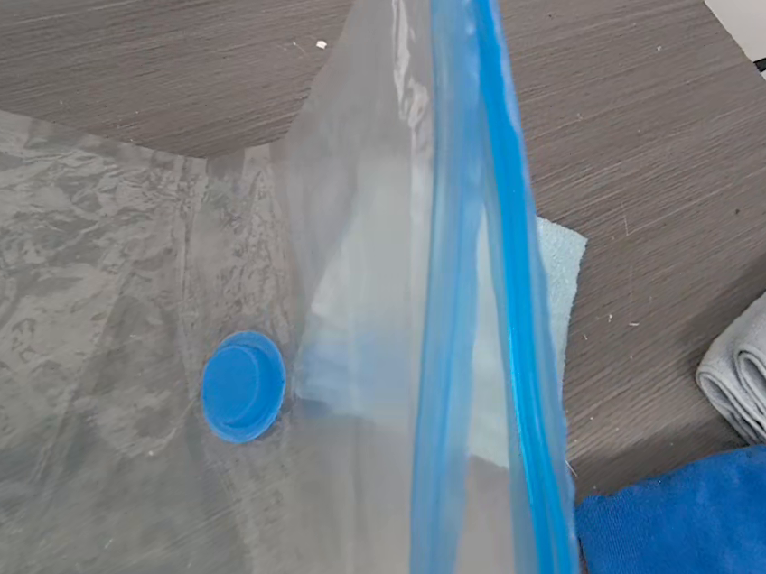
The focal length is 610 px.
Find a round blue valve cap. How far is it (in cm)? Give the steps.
Position in the image: (246, 365)
Edges: (201, 387), (284, 387)
Size in the image = 284 - 201 = 83 px
Real size ≈ 4.2 cm
Distance = focal length · real size / size in the image = 610 · 4.2 / 83 = 30.9 cm
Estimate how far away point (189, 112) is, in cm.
40.8
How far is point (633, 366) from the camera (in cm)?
41.1
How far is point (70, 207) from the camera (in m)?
0.36
